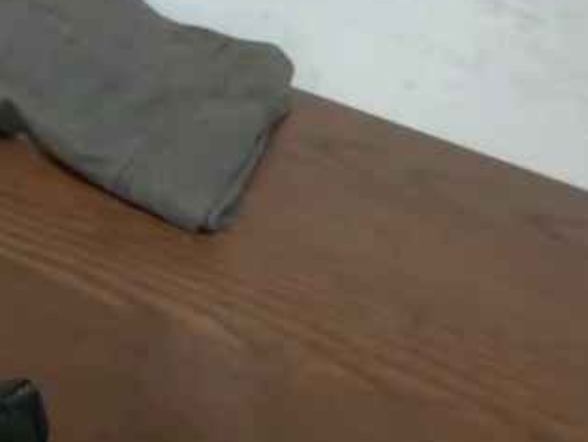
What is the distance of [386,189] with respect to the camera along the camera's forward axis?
0.496m

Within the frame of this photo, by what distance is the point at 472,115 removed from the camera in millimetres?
592

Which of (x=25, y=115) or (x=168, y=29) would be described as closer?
(x=25, y=115)

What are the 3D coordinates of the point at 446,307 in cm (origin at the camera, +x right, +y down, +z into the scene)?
(10.0, 5.6, 39.5)

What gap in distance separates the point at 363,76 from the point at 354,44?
0.033 metres

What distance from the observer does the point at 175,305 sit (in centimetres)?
33.5

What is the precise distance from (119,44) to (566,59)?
15.71 inches

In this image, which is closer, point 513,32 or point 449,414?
point 449,414

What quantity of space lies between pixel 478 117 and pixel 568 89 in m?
0.088

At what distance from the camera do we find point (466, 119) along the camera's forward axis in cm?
59.6

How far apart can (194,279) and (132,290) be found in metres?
0.036

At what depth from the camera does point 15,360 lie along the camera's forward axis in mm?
282

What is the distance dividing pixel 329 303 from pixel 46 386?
16.1 centimetres

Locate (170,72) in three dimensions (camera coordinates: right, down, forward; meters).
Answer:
(-0.099, -0.120, 0.495)

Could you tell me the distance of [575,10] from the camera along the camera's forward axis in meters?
0.523

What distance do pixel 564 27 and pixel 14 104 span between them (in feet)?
1.495

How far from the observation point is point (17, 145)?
409 millimetres

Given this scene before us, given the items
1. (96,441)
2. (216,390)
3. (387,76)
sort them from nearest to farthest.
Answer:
(96,441) < (216,390) < (387,76)

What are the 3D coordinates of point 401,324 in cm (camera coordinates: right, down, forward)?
(6.5, 6.2, 37.0)

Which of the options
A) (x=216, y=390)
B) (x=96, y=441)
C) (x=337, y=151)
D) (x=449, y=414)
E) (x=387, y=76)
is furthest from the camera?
(x=387, y=76)

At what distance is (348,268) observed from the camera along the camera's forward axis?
40.0 centimetres

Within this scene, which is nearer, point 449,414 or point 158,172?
point 449,414

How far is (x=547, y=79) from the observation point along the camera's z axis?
1.836ft
